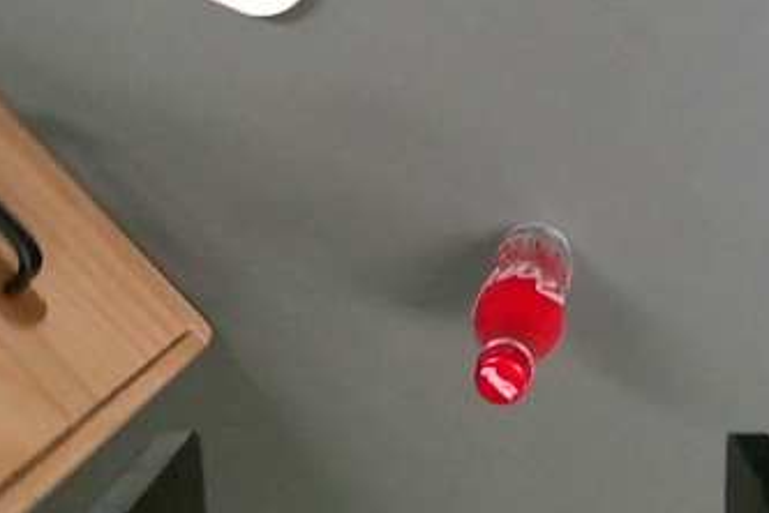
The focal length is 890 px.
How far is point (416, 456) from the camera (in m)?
0.669
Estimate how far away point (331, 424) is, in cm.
67.0
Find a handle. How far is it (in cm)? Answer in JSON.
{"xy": [28, 255], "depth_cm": 51.5}
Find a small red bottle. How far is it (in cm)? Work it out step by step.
Pixel: (523, 301)
Opposite edges: (474, 309), (561, 320)
Span in pixels = √((561 − 474)² + (320 − 309)²) = 88 px
Physical span ≈ 5.0 cm
Depth = focal length × physical span / span in pixels = 890 × 5.0 / 88 = 50.6 cm
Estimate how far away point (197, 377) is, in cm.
67.1
